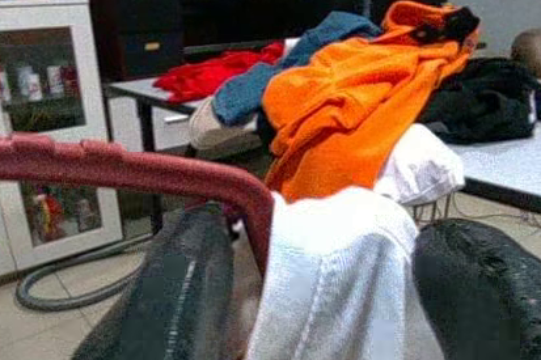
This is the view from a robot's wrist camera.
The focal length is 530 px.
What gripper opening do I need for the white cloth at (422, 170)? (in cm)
9.0 centimeters
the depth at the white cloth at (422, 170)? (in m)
0.611 meters
